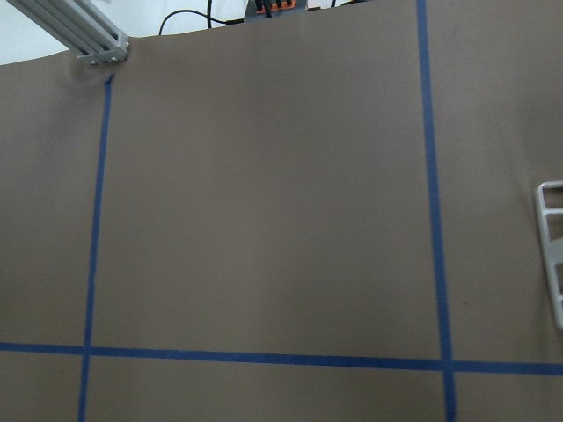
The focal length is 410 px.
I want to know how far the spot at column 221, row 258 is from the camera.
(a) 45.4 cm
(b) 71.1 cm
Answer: a
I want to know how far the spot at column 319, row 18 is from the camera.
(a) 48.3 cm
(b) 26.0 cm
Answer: a
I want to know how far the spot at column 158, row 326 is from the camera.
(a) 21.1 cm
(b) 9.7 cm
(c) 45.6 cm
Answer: c
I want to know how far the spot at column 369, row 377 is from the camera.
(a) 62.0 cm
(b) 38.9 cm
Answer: b
